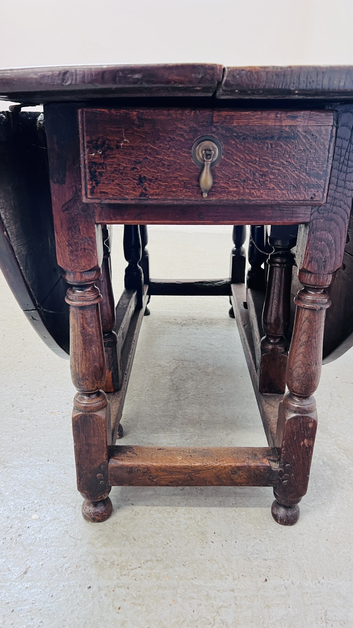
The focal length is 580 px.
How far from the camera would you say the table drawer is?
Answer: 79.2 centimetres.
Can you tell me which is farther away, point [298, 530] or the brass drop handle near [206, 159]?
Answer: Point [298, 530].
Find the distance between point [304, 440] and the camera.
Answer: 95.8 centimetres.
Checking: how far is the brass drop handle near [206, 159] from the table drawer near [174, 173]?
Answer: 4.8 centimetres.
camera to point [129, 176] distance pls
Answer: 79.2 centimetres.
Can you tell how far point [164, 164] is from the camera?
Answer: 78.9 centimetres.
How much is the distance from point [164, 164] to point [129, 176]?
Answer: 5.0 centimetres.
